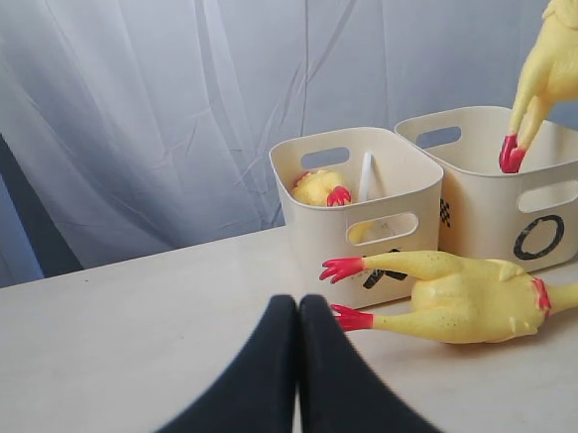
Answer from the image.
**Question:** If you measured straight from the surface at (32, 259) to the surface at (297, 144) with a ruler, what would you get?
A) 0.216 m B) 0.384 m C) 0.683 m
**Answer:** C

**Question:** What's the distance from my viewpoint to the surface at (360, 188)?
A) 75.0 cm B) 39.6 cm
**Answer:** A

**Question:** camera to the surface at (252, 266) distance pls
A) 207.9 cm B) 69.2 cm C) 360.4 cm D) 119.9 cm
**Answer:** B

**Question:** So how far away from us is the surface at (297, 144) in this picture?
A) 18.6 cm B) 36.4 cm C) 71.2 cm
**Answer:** C

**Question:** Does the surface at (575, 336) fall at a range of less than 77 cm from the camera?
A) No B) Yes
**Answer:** B

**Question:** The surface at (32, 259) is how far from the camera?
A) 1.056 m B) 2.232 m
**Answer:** A

